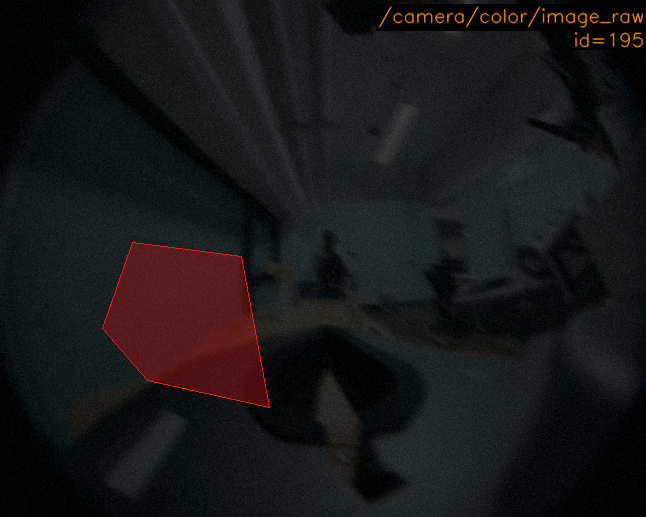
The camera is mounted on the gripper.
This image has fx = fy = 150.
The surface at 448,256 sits 326 cm from the camera.
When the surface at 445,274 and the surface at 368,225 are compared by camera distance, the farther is the surface at 368,225.
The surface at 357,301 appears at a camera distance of 70 cm.
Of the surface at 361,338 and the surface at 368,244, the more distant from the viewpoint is the surface at 368,244.
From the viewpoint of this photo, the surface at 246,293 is 135 cm away.
